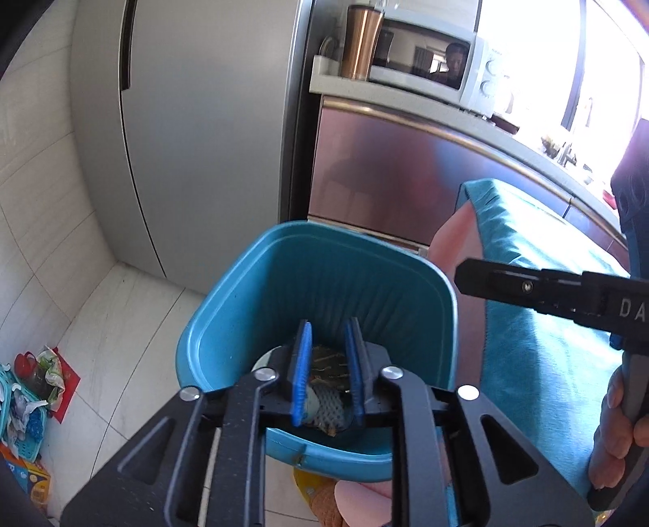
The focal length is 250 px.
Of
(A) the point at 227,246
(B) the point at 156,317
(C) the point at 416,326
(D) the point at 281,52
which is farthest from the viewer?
(B) the point at 156,317

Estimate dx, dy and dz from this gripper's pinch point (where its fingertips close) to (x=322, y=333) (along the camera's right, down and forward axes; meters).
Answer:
(-0.006, 0.058, 0.187)

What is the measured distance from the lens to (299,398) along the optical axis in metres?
0.073

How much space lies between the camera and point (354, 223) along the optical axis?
66.4 cm

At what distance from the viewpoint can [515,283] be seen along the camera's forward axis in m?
0.086

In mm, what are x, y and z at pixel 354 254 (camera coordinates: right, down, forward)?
(27, -8, 249)

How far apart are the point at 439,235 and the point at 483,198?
149mm

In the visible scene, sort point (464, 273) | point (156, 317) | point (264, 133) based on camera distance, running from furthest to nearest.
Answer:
point (156, 317) → point (264, 133) → point (464, 273)

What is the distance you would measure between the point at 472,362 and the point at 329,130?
51.8 cm

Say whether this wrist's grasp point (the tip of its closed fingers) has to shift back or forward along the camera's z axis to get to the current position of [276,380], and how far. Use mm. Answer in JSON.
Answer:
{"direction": "back", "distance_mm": 53}

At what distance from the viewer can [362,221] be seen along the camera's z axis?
653mm

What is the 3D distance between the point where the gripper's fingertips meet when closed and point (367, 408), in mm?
66

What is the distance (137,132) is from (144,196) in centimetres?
21.5

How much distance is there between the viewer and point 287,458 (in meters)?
0.107

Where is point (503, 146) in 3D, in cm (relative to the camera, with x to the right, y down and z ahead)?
(40.1, -26.4, 41.9)

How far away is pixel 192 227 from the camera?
25.90 inches

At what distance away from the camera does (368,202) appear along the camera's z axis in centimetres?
61.0

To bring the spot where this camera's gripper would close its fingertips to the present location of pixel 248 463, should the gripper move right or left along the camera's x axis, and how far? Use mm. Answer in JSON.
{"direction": "left", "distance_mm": 18}

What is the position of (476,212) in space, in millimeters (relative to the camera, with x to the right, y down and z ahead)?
(219, -73, 315)

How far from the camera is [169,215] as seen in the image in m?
0.645

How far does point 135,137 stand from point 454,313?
0.807 meters

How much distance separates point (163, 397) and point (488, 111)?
1.386m

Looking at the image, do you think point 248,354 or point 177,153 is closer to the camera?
point 248,354

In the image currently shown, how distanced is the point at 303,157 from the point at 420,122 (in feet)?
0.955

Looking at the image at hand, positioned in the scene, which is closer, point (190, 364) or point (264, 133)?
point (190, 364)

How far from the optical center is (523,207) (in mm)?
272

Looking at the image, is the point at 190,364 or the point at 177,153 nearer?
the point at 190,364
